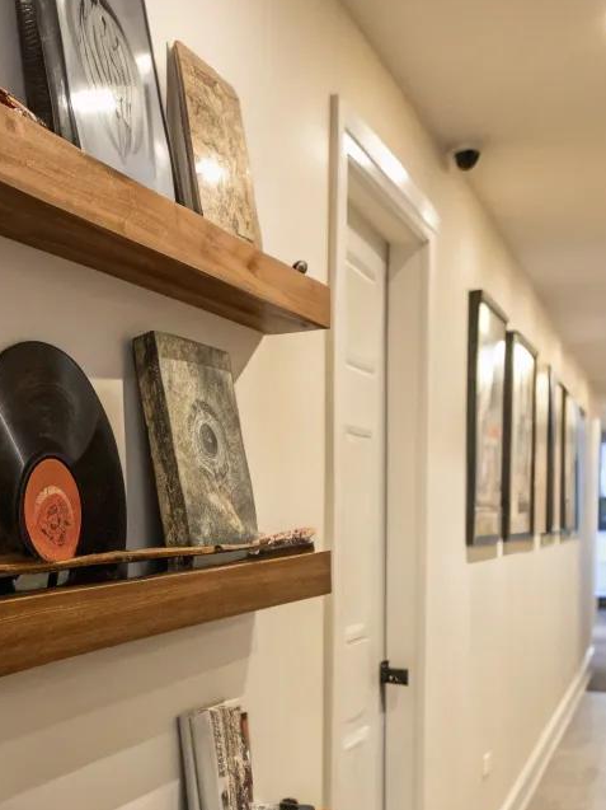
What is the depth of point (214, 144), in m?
1.691
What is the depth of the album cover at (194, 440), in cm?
163.4
